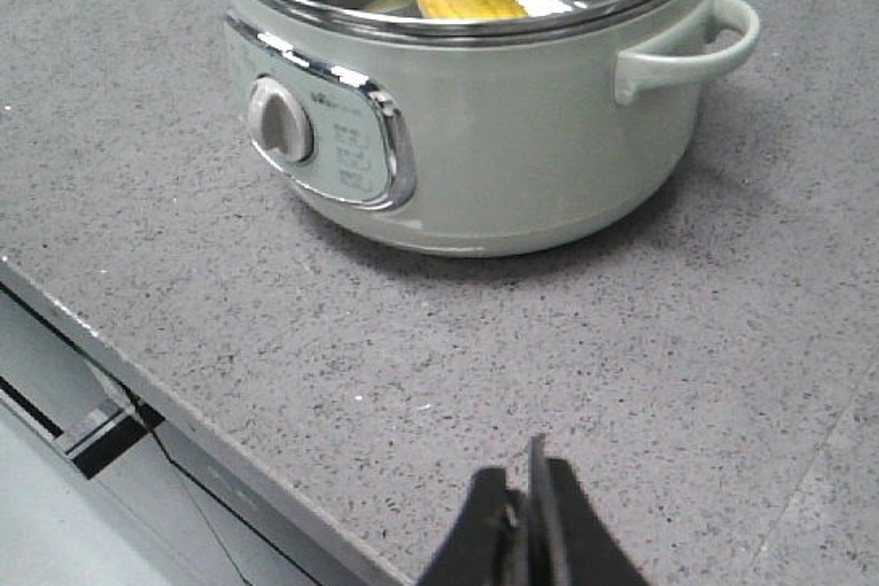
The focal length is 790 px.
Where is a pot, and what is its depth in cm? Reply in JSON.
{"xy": [509, 134], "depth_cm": 33.8}
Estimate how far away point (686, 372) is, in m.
0.369
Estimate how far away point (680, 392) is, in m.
0.362
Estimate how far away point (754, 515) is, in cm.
32.1
